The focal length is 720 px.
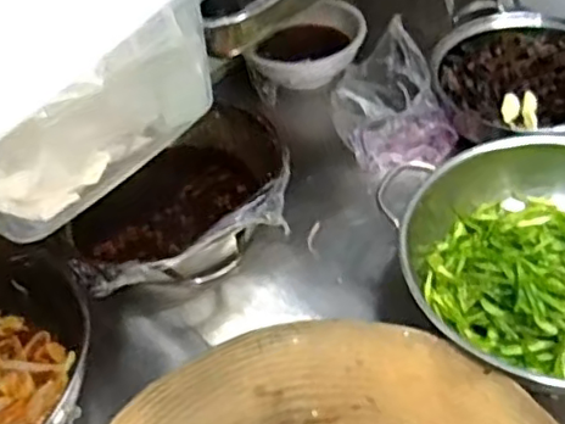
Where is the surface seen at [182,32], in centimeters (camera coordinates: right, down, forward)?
(-7.3, -13.0, 54.0)

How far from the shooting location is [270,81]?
3.701 feet

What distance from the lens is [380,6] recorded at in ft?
4.534

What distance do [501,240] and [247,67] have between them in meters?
0.507

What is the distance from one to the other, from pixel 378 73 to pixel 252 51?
0.670 feet

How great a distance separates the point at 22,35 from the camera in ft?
1.591

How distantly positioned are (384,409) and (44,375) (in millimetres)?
390

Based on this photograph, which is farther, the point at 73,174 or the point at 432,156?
the point at 432,156

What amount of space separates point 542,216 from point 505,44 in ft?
1.183

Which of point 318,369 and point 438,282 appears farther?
point 438,282

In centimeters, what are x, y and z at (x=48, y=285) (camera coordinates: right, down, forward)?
(-26.3, 8.4, 81.5)

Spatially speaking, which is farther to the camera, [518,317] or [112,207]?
[112,207]

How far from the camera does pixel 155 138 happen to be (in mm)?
572

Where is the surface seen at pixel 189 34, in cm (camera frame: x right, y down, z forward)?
(-6.9, -13.2, 55.7)

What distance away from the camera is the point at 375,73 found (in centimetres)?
104.7

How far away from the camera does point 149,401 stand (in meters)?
0.680

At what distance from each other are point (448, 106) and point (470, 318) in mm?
351

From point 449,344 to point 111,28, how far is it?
1.378 feet

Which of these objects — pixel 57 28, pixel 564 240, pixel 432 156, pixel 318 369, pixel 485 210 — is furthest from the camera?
pixel 432 156

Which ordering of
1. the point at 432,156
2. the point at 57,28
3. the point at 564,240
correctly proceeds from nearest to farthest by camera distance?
1. the point at 57,28
2. the point at 564,240
3. the point at 432,156

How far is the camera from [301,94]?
112.5 centimetres

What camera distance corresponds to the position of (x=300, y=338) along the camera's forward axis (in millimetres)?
712

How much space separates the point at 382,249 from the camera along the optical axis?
2.973ft
